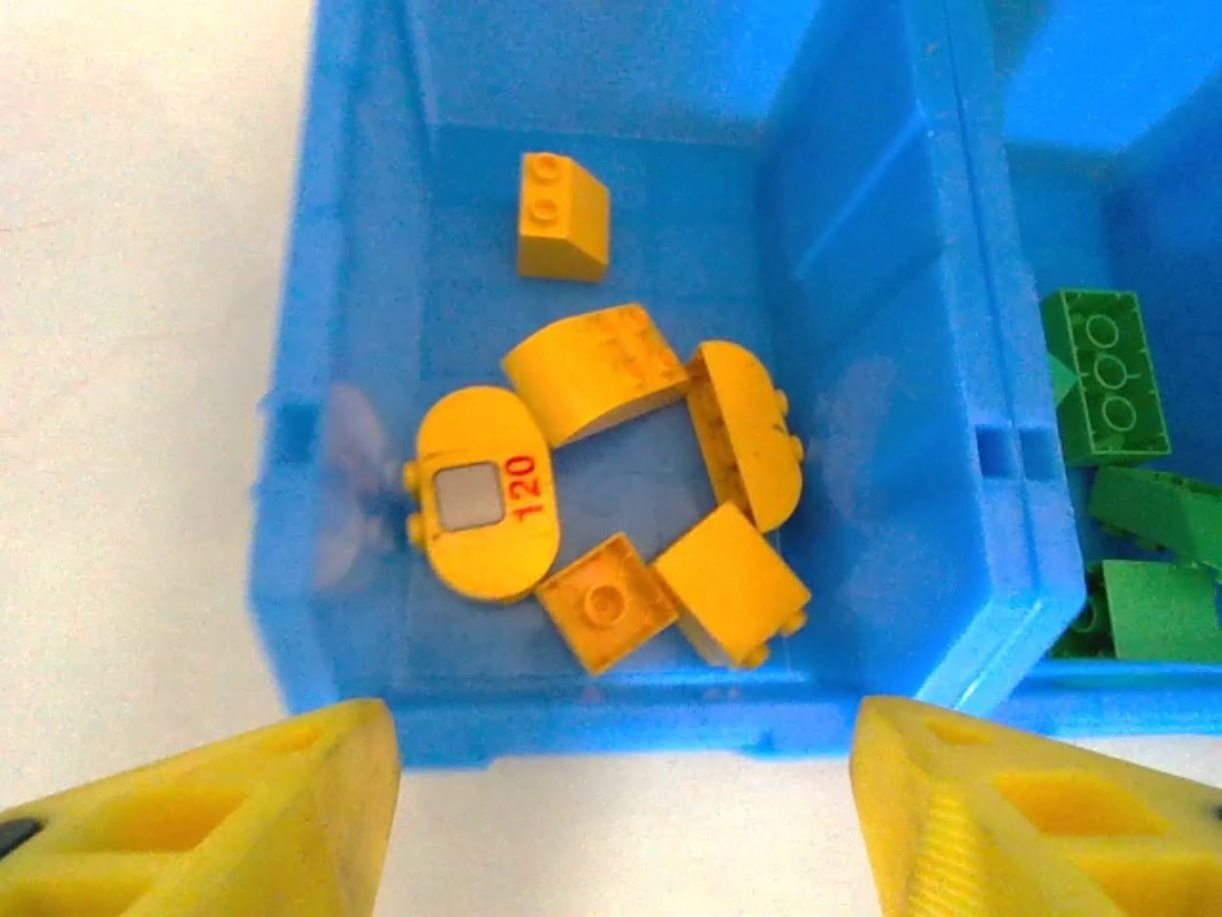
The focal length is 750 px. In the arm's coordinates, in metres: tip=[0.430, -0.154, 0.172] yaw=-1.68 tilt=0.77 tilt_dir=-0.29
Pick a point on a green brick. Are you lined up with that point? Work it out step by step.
Green brick: at (1159, 606)
Where the gripper would land if lowered vertically: (561, 715)
Offset right in the picture ≈ 0.191 m
Offset up in the picture ≈ 0.028 m
Picture right, in the arm's axes = (cos(yaw), sin(yaw)) = (cos(-1.68), sin(-1.68)) = (-0.109, -0.994)
Picture up, in the arm's axes = (-sin(yaw), cos(yaw)) = (0.994, -0.109)
Move = offset right * picture right + offset up * picture up = 0.191 * (-0.109, -0.994) + 0.028 * (0.994, -0.109) = (0.007, -0.193) m
Target = tip + move = (0.430, -0.154) + (0.007, -0.193) = (0.437, -0.347) m
Distance to move = sqrt(0.007^2 + (-0.193)^2) = 0.193 m
Lined up (within 0.02 m)? 0.193 >= 0.02, so no
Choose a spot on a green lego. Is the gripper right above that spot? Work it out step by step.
Green lego: at (1114, 425)
Where the gripper would land if lowered vertically: (561, 715)
Offset right in the picture ≈ 0.199 m
Offset up in the picture ≈ 0.093 m
Picture right, in the arm's axes = (cos(yaw), sin(yaw)) = (cos(-1.68), sin(-1.68)) = (-0.109, -0.994)
Picture up, in the arm's axes = (-sin(yaw), cos(yaw)) = (0.994, -0.109)
Move = offset right * picture right + offset up * picture up = 0.199 * (-0.109, -0.994) + 0.093 * (0.994, -0.109) = (0.071, -0.208) m
Target = tip + move = (0.430, -0.154) + (0.071, -0.208) = (0.501, -0.362) m
Distance to move = sqrt(0.071^2 + (-0.208)^2) = 0.220 m
Lined up (within 0.02 m)? 0.220 >= 0.02, so no
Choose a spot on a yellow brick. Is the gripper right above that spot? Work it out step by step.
Yellow brick: at (566, 201)
Where the gripper would land if lowered vertically: (561, 715)
Offset right in the picture ≈ 0.002 m
Offset up in the picture ≈ 0.163 m
Picture right, in the arm's axes = (cos(yaw), sin(yaw)) = (cos(-1.68), sin(-1.68)) = (-0.109, -0.994)
Picture up, in the arm's axes = (-sin(yaw), cos(yaw)) = (0.994, -0.109)
Move = offset right * picture right + offset up * picture up = 0.002 * (-0.109, -0.994) + 0.163 * (0.994, -0.109) = (0.162, -0.020) m
Target = tip + move = (0.430, -0.154) + (0.162, -0.020) = (0.592, -0.174) m
Distance to move = sqrt(0.162^2 + (-0.020)^2) = 0.163 m
Lined up (within 0.02 m)? 0.163 >= 0.02, so no
